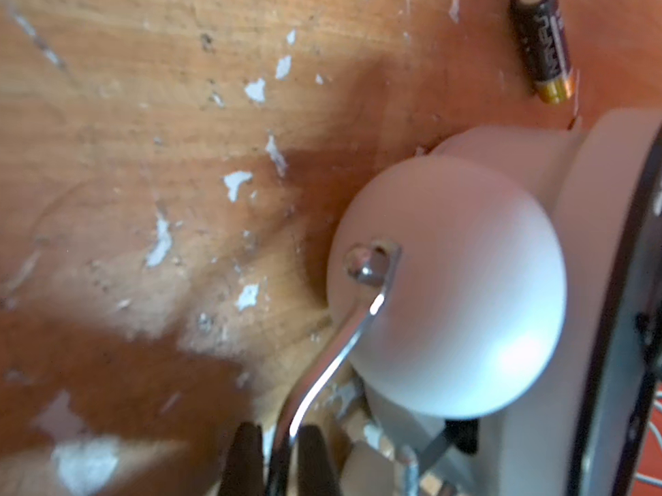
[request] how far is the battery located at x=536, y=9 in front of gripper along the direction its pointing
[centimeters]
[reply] 10.3 cm more.
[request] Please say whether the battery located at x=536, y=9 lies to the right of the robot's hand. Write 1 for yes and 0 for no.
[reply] 1
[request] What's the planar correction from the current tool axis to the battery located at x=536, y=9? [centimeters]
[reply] It's 8.3 cm right and 6.9 cm up.
